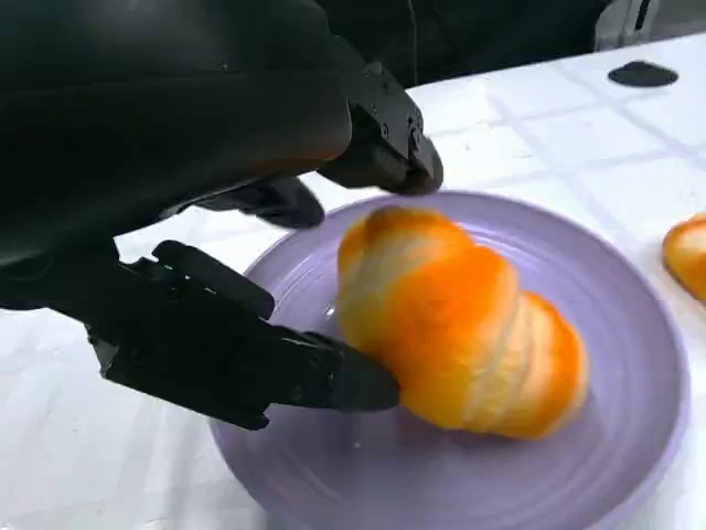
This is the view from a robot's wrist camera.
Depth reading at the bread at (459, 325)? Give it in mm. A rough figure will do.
The bread at (459, 325) lies at roughly 131 mm from the camera.

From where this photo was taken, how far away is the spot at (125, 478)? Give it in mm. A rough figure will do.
The camera is separated from the spot at (125, 478) by 182 mm.

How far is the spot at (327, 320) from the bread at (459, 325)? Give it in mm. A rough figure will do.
The spot at (327, 320) and the bread at (459, 325) sit about 106 mm from each other.

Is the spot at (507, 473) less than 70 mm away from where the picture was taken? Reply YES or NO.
NO

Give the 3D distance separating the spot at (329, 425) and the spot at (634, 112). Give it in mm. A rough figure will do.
The distance of the spot at (329, 425) from the spot at (634, 112) is about 359 mm.

